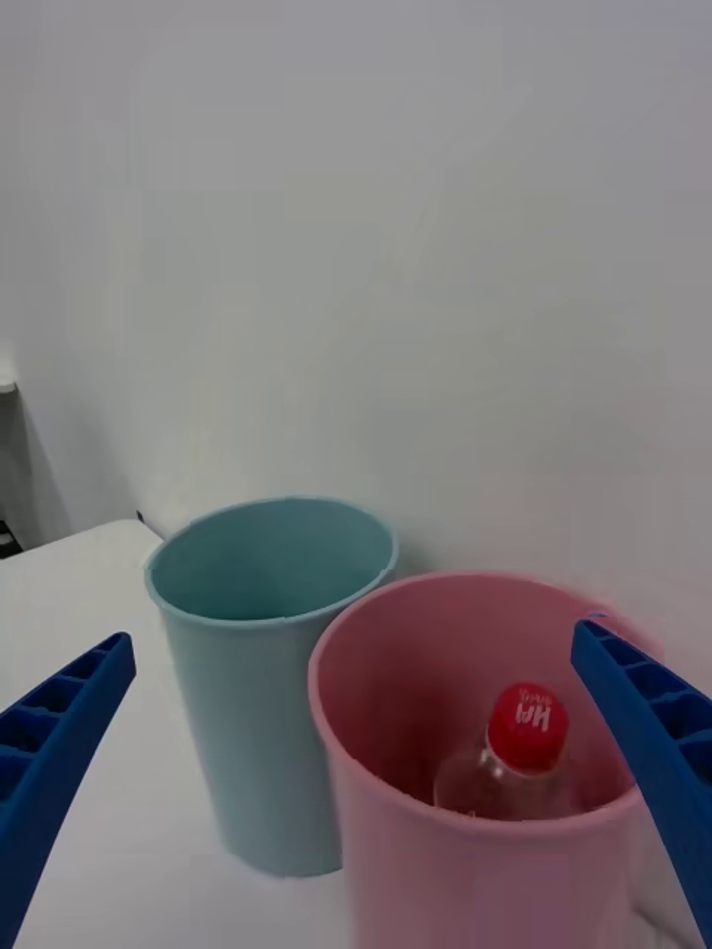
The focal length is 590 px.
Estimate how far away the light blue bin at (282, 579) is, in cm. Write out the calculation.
True size ~ 25.1 cm
Opposite edges: (221, 833), (283, 499)
Apparent size = sqrt((283 - 221)**2 + (833 - 499)**2) = 340 px
Depth = focal length * true size / apparent size = 590 * 25.1 / 340 = 43.6 cm
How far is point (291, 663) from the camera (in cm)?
32.0
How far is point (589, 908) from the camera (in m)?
0.228
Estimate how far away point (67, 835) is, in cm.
44.4
